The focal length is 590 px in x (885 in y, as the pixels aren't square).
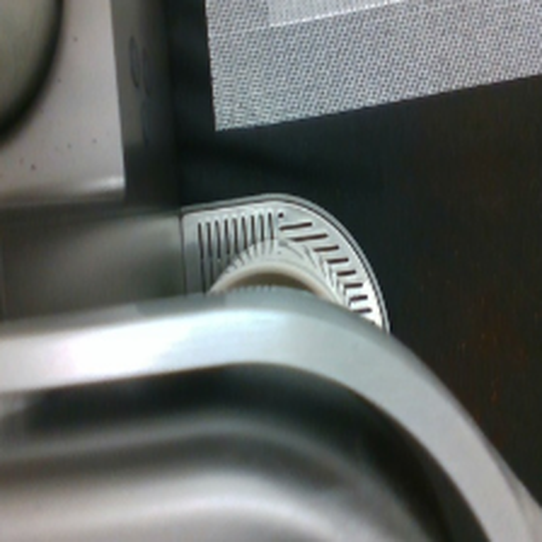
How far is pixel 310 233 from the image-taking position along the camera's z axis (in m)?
0.374

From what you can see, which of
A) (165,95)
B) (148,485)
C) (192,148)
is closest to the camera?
(148,485)

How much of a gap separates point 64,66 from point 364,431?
0.673 ft

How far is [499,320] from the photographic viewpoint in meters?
0.396

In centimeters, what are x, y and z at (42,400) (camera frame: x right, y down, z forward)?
(-4.8, 1.7, 12.1)

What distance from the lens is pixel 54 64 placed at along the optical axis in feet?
0.865

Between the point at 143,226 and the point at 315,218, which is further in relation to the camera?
the point at 315,218

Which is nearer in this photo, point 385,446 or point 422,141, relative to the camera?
point 385,446

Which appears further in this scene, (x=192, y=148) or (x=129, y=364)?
(x=192, y=148)

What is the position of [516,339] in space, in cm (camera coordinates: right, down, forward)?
(15.7, 3.0, 39.7)

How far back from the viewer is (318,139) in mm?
393

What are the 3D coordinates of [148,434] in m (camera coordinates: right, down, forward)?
(-0.024, 0.020, 0.109)

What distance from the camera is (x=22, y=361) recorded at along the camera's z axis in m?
0.116

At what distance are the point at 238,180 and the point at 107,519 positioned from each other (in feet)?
0.994

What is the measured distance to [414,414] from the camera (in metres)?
0.107

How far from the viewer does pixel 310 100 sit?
39.3 cm

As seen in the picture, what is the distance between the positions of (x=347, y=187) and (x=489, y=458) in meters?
0.293

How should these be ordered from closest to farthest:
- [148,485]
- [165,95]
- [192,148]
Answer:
[148,485], [165,95], [192,148]

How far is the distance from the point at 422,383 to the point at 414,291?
29.7cm

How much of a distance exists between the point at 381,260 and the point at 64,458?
12.21 inches

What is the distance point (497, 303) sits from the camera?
15.58 inches

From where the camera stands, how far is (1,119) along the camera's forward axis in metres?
0.265

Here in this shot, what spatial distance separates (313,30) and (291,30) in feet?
0.047
